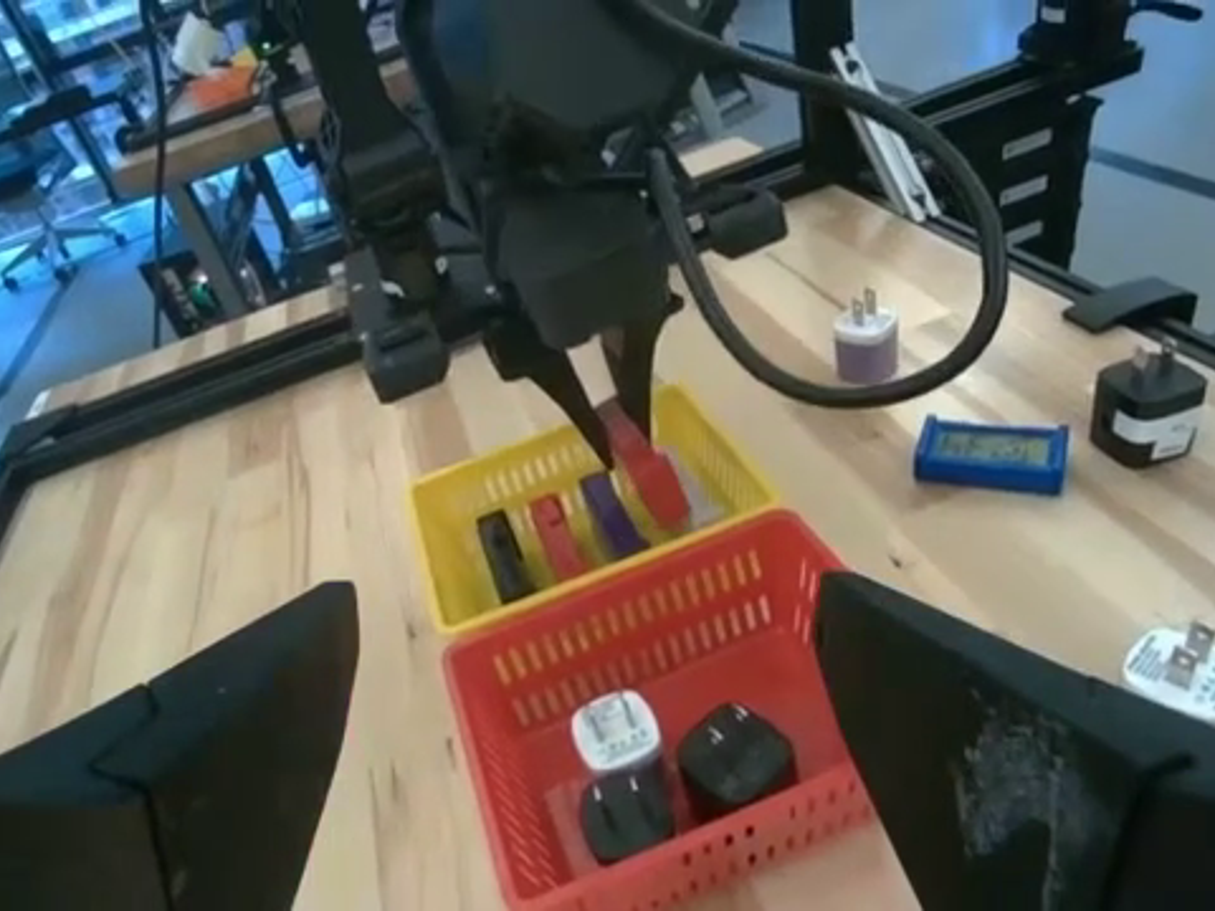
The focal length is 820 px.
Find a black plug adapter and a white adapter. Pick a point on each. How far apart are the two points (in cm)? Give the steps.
Black plug adapter: at (737, 757), depth ≈ 27.2 cm
White adapter: at (613, 732), depth ≈ 29.6 cm
Offset in the image plane ≈ 3.9 cm
Depth offset = 29.6 - 27.2 = 2.4 cm
Distance = sqrt(offset in the image plane^2 + depth offset^2) = sqrt(3.9^2 + 2.4^2) = 4.6 cm
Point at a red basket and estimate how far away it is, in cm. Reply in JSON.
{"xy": [687, 628], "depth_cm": 34.2}
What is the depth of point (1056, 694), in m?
0.07
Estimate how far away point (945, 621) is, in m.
0.09
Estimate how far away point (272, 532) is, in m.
0.53
